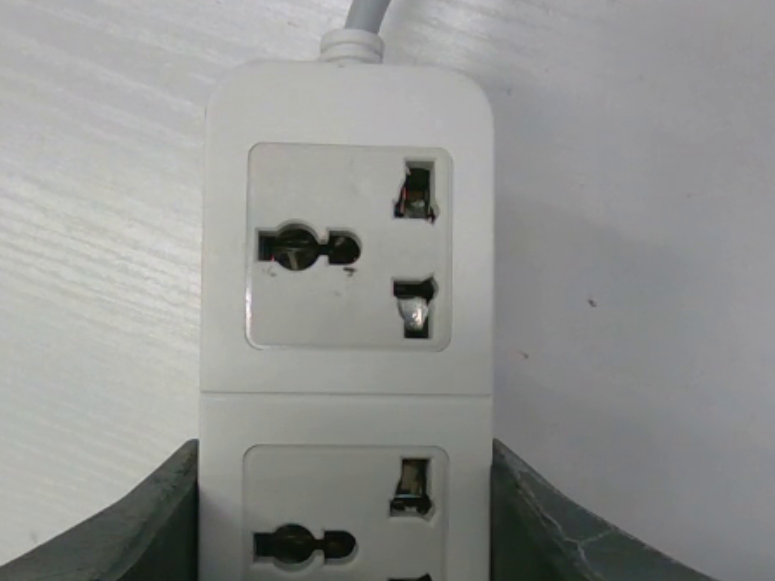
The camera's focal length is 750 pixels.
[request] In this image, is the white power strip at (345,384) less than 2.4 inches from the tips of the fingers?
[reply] yes
